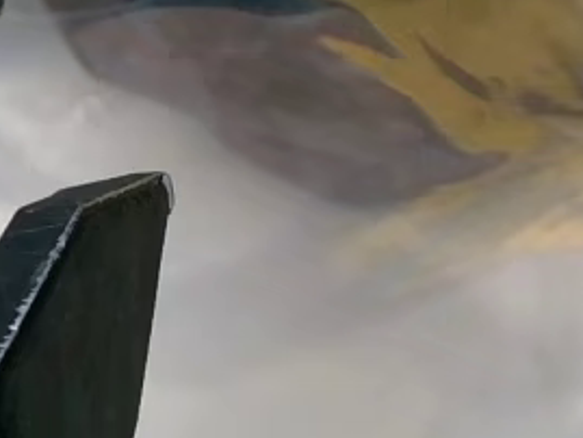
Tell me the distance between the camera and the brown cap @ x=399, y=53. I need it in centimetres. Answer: 23.9cm
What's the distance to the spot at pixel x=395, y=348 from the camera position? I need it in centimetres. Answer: 20.1cm
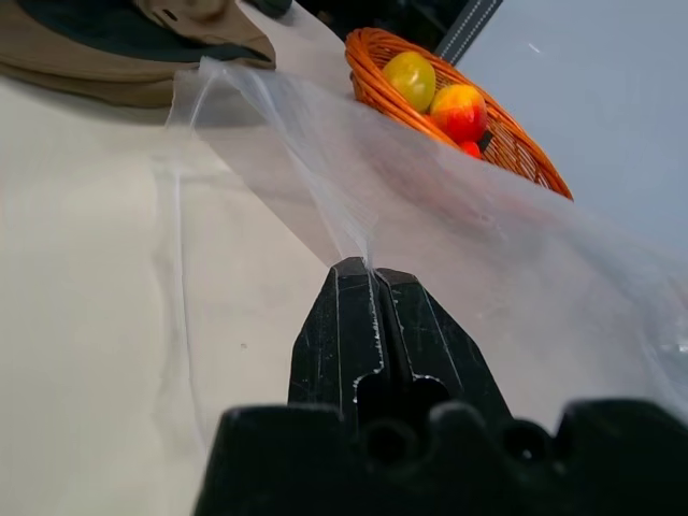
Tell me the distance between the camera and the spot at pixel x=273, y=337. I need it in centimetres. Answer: 20.2cm
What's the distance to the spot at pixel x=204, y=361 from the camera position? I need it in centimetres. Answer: 17.7cm
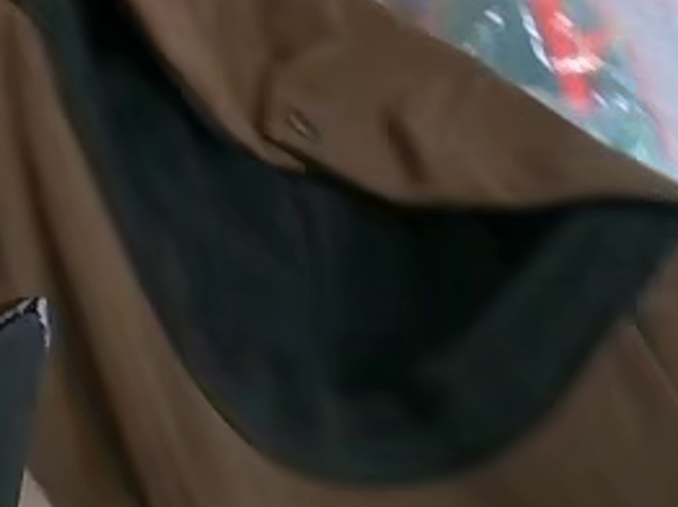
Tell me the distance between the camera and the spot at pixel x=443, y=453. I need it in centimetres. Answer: 16.9cm
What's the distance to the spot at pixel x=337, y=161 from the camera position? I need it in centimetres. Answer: 20.9cm
